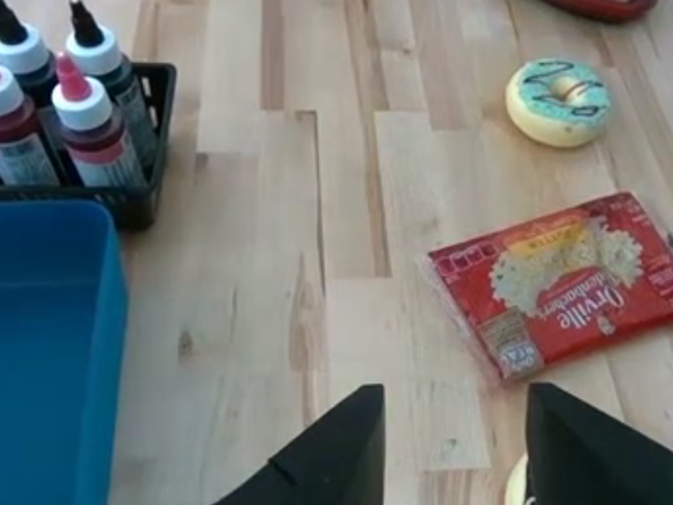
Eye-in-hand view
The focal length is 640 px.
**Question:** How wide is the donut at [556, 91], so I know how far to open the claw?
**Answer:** roughly 3.1 inches

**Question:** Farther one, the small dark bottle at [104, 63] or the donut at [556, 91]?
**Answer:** Probably the donut.

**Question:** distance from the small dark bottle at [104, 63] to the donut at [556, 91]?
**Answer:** I'd say 12.6 inches.

